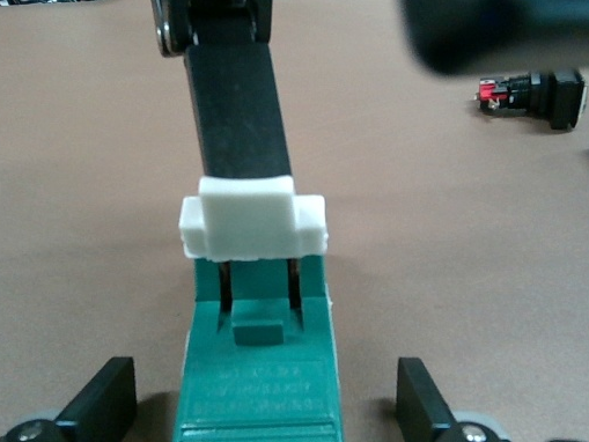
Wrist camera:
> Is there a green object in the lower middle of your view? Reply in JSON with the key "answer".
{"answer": "yes"}
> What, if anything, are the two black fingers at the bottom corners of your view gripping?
Nothing; they are apart.
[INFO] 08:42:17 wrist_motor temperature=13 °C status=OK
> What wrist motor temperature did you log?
The logged wrist motor temperature was 13 °C.
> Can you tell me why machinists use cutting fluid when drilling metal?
Cutting fluid cools and lubricates the drill bit, which helps it cut cleanly and last longer.
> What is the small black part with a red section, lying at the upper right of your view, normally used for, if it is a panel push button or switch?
A panel push button or switch is normally used to turn a circuit or machine on and off.
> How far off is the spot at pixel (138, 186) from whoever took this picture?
10.0 inches
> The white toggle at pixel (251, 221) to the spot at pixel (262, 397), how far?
1.8 inches
